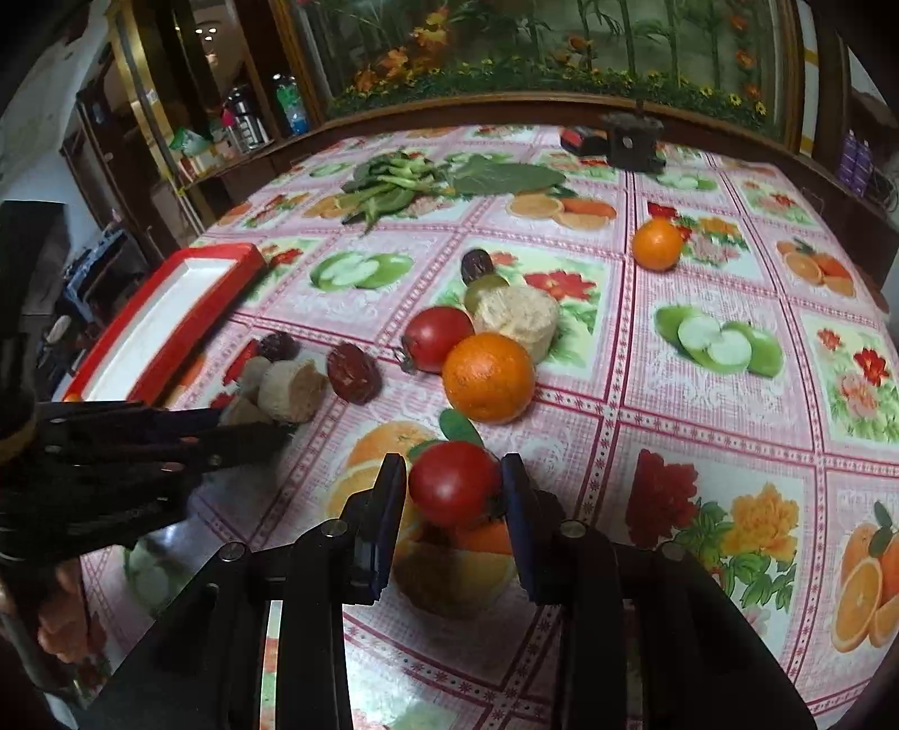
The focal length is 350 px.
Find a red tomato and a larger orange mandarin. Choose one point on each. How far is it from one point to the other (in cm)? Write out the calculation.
Red tomato: at (454, 477), depth ≈ 10.1 cm
Larger orange mandarin: at (488, 371), depth ≈ 12.2 cm
Gap in the image plane ≈ 3.4 cm
Depth gap = 12.2 − 10.1 = 2.1 cm
Straight-line distance = √(gap in the image plane² + depth gap²) = √(3.4² + 2.1²) = 4.0 cm
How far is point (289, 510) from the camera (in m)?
0.134
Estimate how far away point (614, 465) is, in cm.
12.2
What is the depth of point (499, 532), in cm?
11.6
